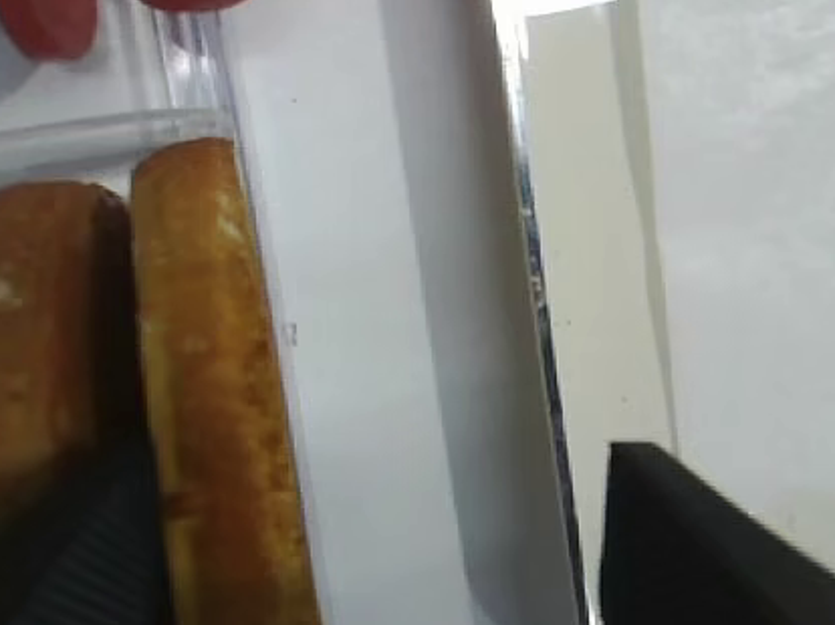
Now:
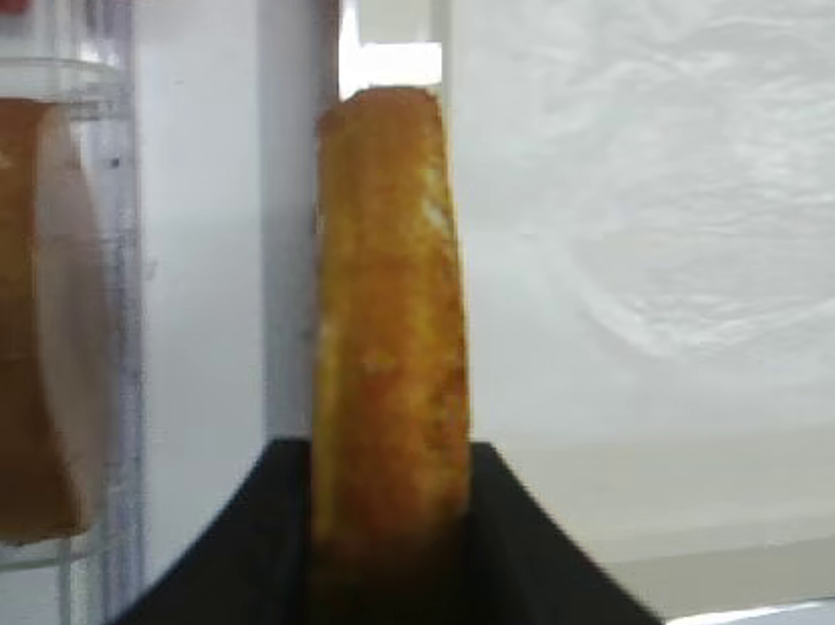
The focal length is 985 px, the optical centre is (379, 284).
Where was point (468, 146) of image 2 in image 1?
[674, 129]
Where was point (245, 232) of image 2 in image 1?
[397, 279]
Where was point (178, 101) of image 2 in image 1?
[295, 127]
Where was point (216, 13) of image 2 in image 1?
[330, 7]
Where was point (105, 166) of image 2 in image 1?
hidden
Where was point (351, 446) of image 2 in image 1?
moved
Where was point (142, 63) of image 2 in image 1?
[248, 84]
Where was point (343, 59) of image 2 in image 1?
[498, 41]
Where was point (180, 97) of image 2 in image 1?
[297, 121]
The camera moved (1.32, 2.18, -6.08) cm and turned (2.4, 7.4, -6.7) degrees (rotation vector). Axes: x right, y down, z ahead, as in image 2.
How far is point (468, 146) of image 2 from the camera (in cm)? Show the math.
Match in image 1: (674, 129)
Lens distortion: small
Without the rotation = (674, 129) rotated by (-2.4, -7.4, 6.7) degrees = (552, 202)
Parallax in x = 552 - 468 = 84 px
Pixels from centre = 552 - 379 = 173 px
Depth = (focal length * move right - pixels from centre * move ahead) / parallax = (985 * 1.32 - 173 * (-6.08)) / 84 = (1300.2 - (-1051.84)) / 84 = 2352.04 / 84 = 28.0 cm
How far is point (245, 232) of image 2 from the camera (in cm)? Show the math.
Match in image 1: (397, 279)
Lens distortion: small
Without the rotation = (397, 279) rotated by (-2.4, -7.4, 6.7) degrees = (268, 315)
Parallax in y = 315 - 232 = 83 px
Pixels from centre = 315 - 284 = 31 px
Depth = (focal length * move down - pixels from centre * move ahead) / parallax = (985 * 2.18 - 31 * (-6.08)) / 83 = (2147.3 - (-188.48)) / 83 = 2335.78 / 83 = 28.1 cm
